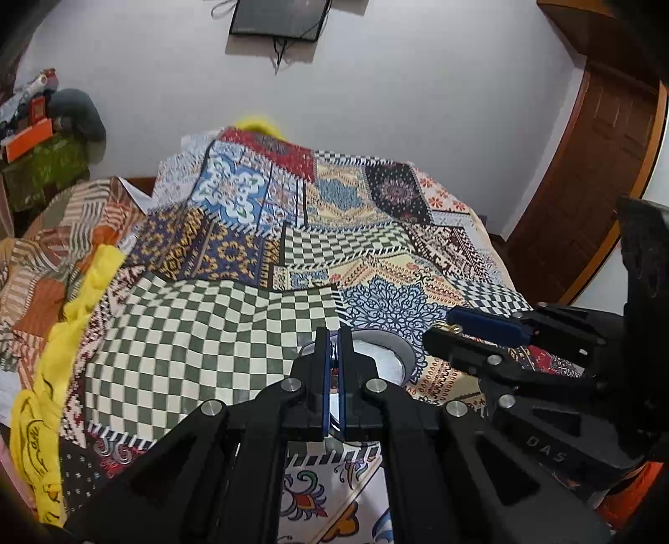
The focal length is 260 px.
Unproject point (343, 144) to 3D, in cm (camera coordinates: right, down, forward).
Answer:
(4.5, -66.8, 126.6)

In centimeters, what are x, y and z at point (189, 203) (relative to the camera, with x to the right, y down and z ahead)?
(-22.1, -10.0, 33.5)

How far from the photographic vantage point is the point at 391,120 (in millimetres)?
1196

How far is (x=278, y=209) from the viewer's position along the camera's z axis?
42.9 cm

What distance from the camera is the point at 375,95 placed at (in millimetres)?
1083

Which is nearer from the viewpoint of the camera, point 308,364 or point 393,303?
point 308,364

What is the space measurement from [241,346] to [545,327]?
0.238 m

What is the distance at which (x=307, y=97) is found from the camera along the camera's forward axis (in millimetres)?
1044

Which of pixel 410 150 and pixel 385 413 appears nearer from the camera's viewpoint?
pixel 385 413

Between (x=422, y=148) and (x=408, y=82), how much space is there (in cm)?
41.7

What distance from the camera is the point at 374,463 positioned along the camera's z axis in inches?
6.48

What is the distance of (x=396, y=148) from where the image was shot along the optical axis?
4.338ft

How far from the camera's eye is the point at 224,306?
0.245m

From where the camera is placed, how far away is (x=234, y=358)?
0.206 meters

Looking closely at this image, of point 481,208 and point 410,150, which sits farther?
point 481,208

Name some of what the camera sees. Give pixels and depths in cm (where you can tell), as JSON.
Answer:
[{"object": "patchwork quilt", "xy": [259, 250], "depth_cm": 36.5}, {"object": "wooden door", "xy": [598, 167]}, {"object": "box", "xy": [388, 356], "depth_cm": 21.6}]

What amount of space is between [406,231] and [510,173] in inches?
69.76

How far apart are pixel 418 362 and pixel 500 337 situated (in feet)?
0.390
